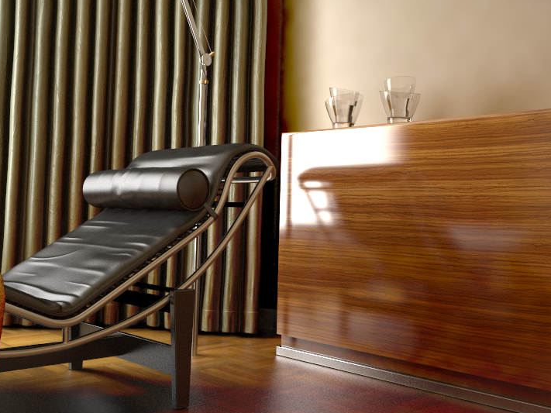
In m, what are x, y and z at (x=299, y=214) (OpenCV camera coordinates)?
(0.09, 0.03, 2.71)

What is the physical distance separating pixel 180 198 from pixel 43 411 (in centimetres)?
71

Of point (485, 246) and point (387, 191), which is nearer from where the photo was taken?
point (485, 246)

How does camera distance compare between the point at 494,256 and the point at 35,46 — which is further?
the point at 35,46

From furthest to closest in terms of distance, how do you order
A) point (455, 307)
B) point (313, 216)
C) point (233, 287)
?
1. point (233, 287)
2. point (313, 216)
3. point (455, 307)

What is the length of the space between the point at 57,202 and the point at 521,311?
2.10 meters

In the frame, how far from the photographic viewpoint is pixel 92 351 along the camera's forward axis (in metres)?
2.13

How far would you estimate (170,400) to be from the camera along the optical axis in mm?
2081

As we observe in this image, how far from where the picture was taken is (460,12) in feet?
8.92

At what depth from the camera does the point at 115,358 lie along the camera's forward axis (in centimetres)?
263

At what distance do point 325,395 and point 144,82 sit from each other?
1.77 meters

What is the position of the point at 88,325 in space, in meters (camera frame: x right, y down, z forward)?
(-0.64, 0.41, 2.36)

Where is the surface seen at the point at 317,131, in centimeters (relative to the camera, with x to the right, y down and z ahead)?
(16, -29, 265)

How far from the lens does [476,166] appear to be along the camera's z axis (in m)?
2.18

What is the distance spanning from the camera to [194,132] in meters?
3.21

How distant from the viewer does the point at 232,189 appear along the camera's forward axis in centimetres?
318

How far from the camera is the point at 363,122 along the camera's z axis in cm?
305

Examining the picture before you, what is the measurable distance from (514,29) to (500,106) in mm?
289

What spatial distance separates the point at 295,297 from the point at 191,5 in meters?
1.54

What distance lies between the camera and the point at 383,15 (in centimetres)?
298

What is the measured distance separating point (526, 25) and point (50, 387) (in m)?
2.09

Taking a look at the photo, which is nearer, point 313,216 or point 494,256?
point 494,256

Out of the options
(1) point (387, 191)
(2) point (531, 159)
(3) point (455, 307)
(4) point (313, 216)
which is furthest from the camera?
(4) point (313, 216)
